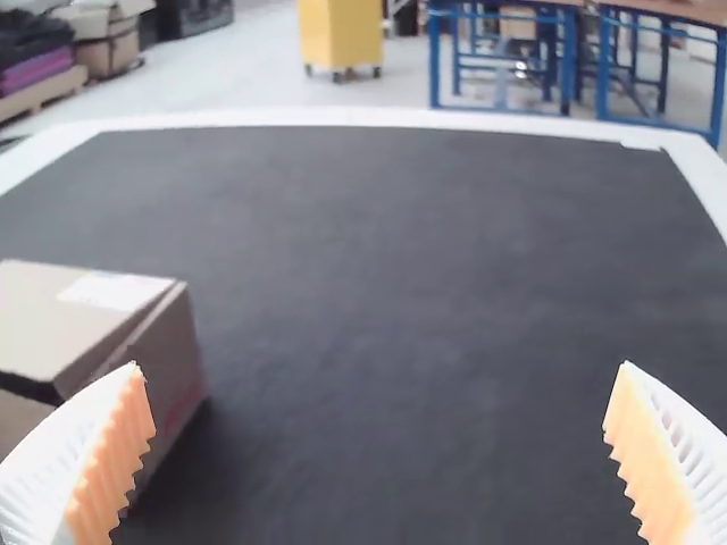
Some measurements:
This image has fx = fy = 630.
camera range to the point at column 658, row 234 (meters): 0.61
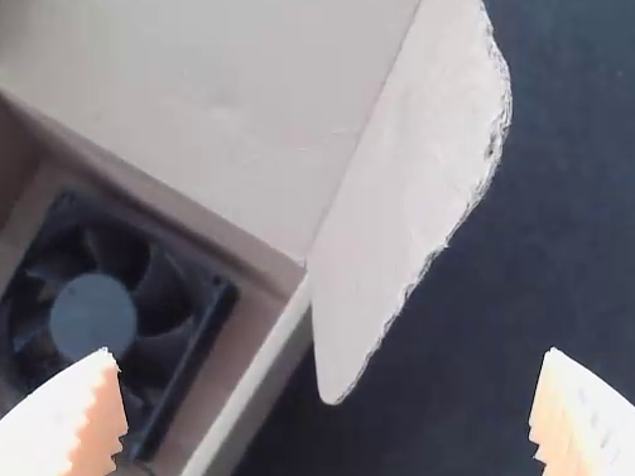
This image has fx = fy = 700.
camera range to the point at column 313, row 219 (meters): 0.23
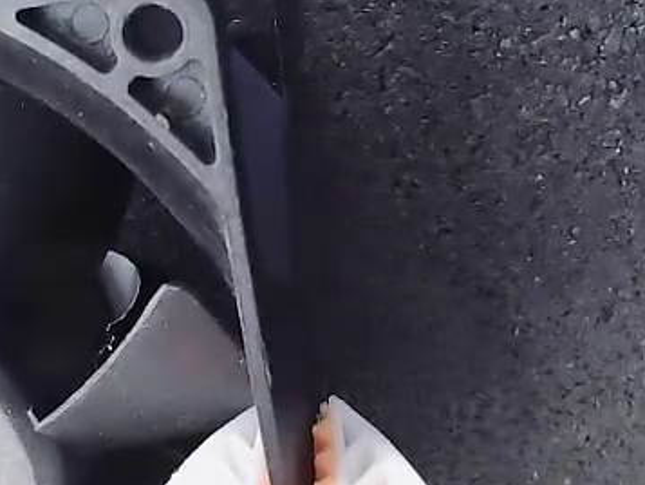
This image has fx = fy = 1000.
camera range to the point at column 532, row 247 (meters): 0.11
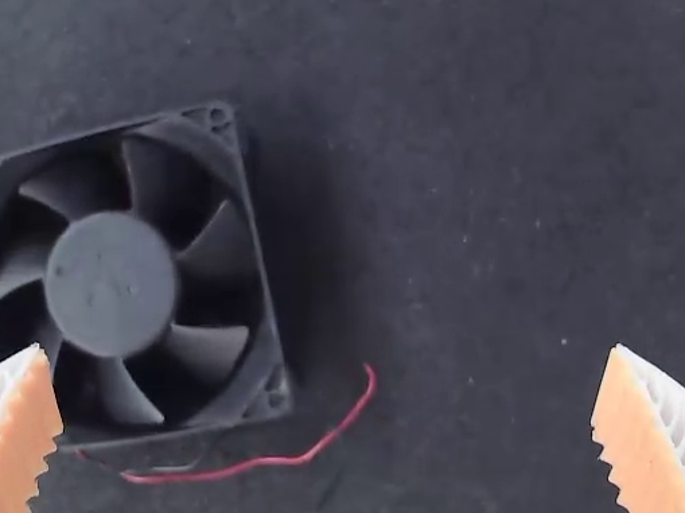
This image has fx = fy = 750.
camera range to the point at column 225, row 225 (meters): 0.21
